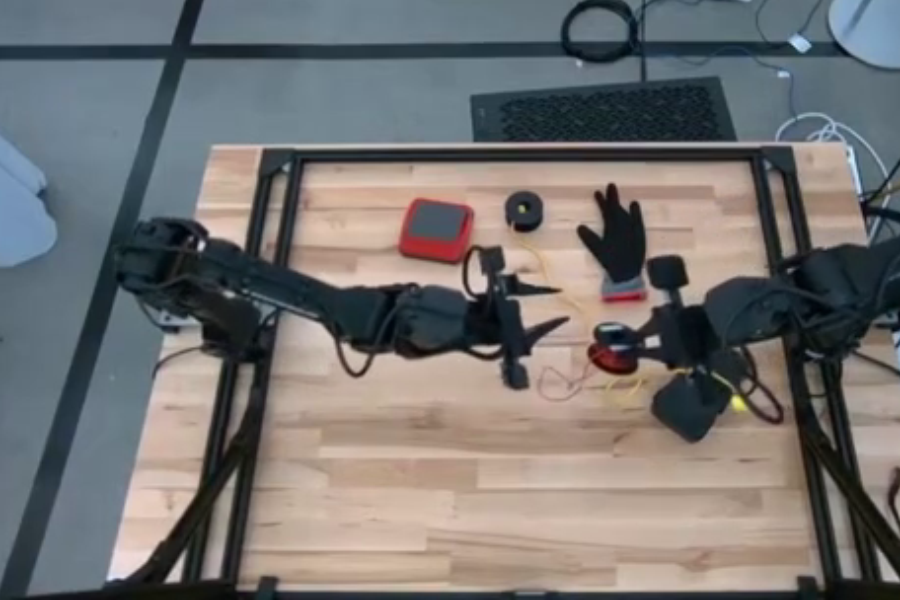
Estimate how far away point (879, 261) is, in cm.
65.1
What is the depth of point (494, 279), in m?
0.803
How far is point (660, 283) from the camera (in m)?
0.730
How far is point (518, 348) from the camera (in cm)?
78.9
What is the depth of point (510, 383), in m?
0.781
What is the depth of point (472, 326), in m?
0.767
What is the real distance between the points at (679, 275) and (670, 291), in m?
0.023
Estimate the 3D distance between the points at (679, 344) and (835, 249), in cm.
18.9
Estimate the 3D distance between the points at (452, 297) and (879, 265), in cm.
44.9
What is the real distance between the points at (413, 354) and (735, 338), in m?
0.373
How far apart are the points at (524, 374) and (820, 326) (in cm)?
34.0
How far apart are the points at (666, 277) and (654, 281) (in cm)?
1.4
